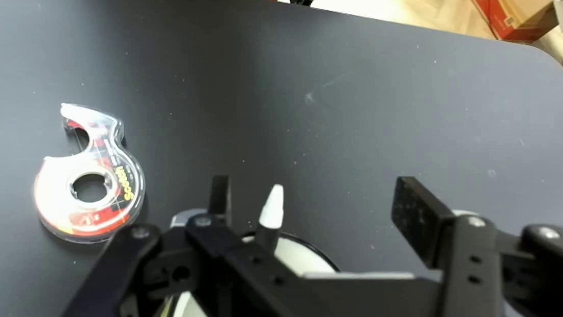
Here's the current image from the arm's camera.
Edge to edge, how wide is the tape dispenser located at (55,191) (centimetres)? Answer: roughly 6.5cm
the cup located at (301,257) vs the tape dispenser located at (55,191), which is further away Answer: The tape dispenser.
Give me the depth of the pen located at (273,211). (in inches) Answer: The pen located at (273,211) sits about 6.6in away.
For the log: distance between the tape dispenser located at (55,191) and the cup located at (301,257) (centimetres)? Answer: roughly 15.1cm
